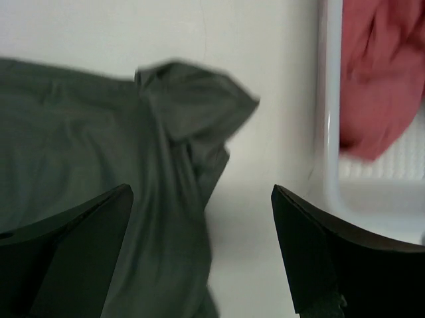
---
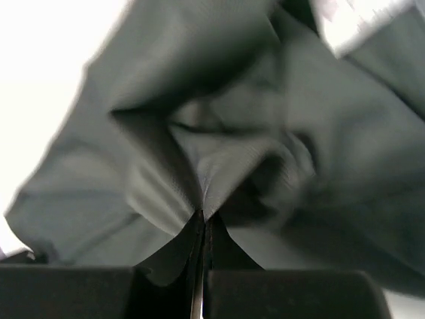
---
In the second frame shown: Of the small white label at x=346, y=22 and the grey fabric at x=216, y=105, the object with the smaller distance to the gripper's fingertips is the grey fabric.
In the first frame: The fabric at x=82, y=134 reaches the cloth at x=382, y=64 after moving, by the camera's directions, 361 millimeters to the right, 81 millimeters up and 15 millimeters back.
